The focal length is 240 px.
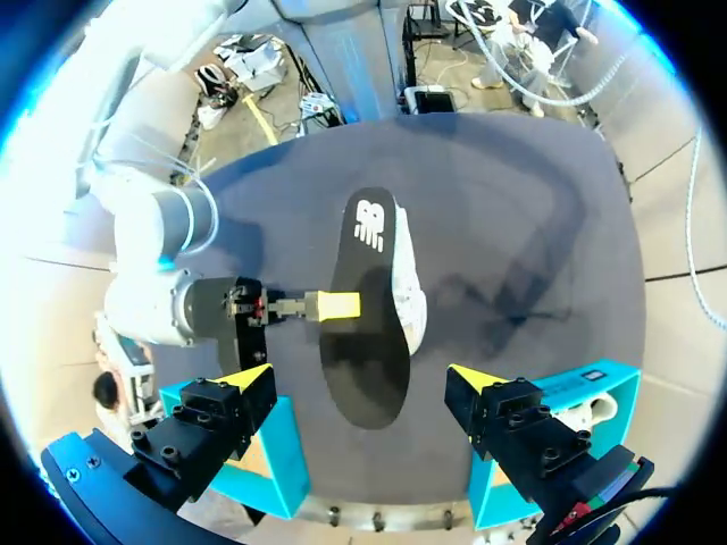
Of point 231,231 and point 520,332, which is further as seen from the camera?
point 231,231

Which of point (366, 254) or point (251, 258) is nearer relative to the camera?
point (366, 254)

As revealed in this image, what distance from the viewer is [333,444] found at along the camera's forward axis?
1.487ft

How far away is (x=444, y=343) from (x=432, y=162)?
37.7 centimetres

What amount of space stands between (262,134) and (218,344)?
1.866 meters

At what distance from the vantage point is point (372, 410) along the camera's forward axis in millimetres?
219

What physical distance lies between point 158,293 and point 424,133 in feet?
1.919

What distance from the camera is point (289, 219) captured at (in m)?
0.521

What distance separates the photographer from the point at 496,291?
416mm

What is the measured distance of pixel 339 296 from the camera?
22.0 cm

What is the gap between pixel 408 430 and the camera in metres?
0.423

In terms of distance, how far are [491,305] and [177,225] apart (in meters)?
0.544

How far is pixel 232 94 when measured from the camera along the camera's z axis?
5.271 feet

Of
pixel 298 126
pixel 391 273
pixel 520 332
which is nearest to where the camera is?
pixel 391 273

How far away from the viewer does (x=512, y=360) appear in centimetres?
39.3

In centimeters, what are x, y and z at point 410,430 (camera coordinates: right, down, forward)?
(10.2, 31.9, 42.2)

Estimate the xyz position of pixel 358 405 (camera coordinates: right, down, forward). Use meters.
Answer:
(-0.003, 0.130, 0.221)

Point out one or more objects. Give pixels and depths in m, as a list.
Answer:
- insole (366, 301): 0.230 m
